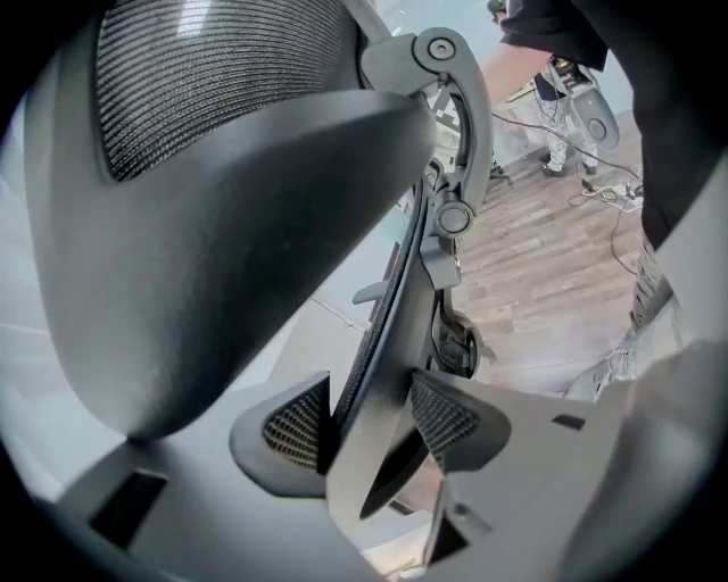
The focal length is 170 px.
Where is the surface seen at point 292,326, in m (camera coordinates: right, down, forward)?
(-0.438, 0.226, 0.960)

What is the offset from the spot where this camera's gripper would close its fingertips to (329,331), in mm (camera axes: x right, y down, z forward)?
(-261, 234, 1015)

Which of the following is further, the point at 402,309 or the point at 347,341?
the point at 347,341

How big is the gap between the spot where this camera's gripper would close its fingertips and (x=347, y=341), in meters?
1.14

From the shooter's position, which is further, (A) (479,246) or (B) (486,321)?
(A) (479,246)

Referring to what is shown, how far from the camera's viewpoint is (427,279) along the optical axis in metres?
0.11

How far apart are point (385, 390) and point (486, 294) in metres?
1.27

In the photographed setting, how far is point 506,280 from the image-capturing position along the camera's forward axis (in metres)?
0.98

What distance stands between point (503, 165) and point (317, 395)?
2.85m

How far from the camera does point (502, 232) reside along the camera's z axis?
1.22 m

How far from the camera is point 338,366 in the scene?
3.552ft

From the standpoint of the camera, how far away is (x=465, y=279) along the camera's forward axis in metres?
1.27

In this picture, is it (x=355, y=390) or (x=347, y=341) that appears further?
(x=347, y=341)

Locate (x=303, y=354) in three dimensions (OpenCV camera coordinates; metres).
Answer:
(-0.381, 0.392, 0.957)

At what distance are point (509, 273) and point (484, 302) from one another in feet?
0.93

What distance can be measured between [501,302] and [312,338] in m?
1.23

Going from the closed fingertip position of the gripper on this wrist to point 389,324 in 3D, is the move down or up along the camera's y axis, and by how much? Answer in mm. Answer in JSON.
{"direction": "up", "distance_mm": 35}

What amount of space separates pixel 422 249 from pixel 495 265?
1.39m

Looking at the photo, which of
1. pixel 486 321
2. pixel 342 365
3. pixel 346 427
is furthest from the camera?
pixel 342 365

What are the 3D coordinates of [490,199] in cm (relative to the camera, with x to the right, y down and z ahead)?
(138.9, -100.5, 155.1)

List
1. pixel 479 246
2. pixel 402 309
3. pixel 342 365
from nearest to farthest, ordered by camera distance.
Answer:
1. pixel 402 309
2. pixel 342 365
3. pixel 479 246

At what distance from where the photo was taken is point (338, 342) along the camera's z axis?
3.745ft

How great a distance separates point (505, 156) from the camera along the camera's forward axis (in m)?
1.48

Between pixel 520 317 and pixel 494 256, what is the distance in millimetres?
588

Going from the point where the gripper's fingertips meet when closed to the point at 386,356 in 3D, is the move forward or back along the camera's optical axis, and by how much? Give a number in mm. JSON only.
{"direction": "back", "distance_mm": 28}

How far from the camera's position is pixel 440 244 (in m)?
0.10

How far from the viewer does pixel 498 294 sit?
3.211 feet
